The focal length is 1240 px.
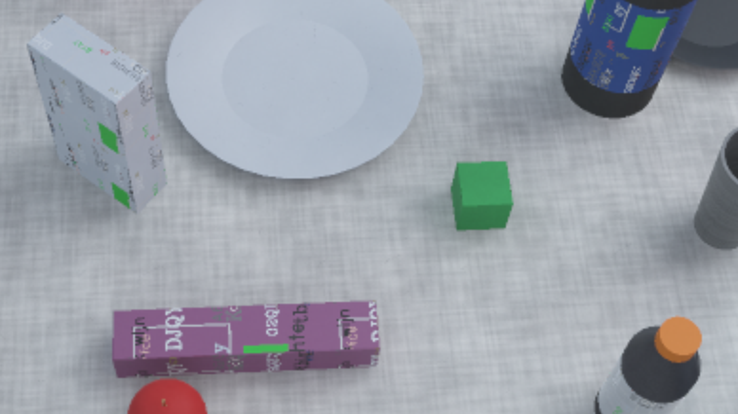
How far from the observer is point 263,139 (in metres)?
1.110

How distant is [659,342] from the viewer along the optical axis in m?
0.886

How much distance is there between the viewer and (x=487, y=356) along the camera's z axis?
1026 millimetres

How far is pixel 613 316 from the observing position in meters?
1.053

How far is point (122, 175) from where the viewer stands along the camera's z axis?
40.35 inches

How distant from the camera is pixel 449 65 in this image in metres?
1.174

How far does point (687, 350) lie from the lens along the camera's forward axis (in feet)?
2.883
